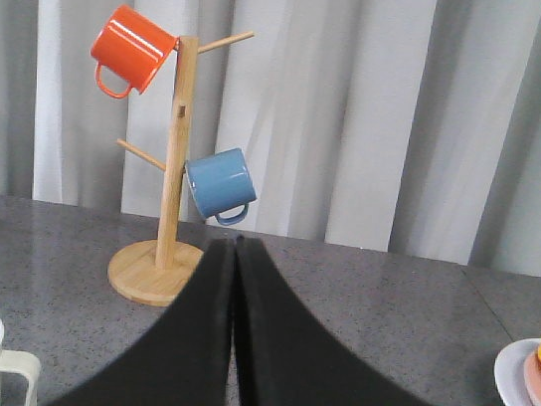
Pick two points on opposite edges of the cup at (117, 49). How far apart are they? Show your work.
Physical size ≈ 6.9 cm
Edge pixels: (97, 36), (154, 74)
Size in the image = sqrt((154 - 97)^2 + (74 - 36)^2) = 69 px
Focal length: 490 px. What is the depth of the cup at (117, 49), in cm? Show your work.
Depth = focal length * physical size / size in the image = 490 * 6.9 / 69 = 49.0 cm
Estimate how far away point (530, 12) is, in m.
0.60
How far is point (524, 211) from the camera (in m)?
0.71
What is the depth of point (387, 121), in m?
0.67
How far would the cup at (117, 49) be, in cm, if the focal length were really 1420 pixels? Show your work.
Depth = focal length * physical size / size in the image = 1420 * 6.9 / 69 = 142.0 cm
